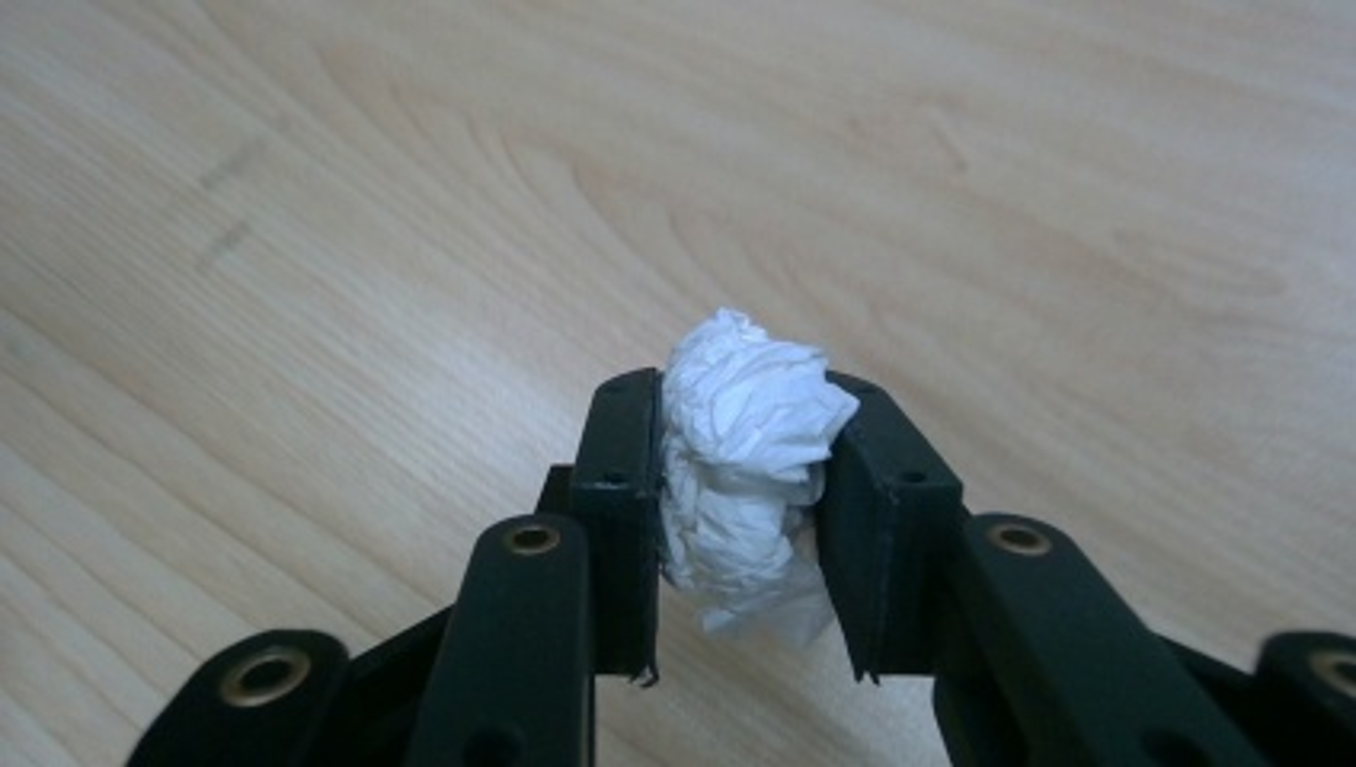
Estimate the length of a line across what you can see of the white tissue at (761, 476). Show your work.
True size ≈ 2.0 cm
Opposite edges: (666, 465), (821, 484)
Size in the image = sqrt((821 - 666)^2 + (484 - 465)^2) = 156 px
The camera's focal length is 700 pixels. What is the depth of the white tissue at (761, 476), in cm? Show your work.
Depth = focal length * true size / size in the image = 700 * 2.0 / 156 = 9.0 cm
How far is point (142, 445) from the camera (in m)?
0.156
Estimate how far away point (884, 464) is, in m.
0.075
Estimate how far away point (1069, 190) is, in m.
0.170
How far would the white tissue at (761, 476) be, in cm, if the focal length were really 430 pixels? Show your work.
Depth = focal length * true size / size in the image = 430 * 2.0 / 156 = 5.5 cm
